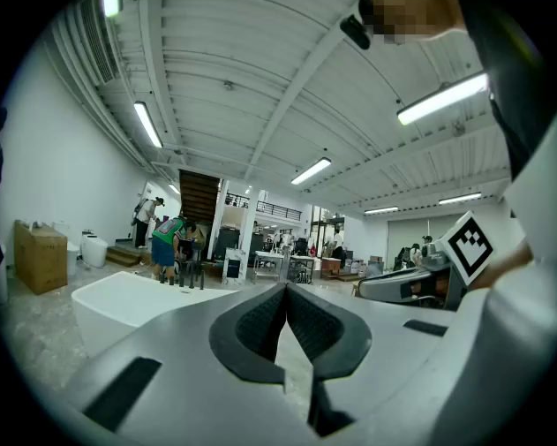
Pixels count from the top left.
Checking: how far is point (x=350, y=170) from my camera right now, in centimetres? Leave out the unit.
255.2
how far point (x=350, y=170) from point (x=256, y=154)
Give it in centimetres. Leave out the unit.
199.3
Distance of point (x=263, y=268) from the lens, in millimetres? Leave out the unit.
4091
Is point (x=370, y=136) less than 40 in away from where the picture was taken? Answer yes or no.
no
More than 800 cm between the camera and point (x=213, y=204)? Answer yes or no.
no
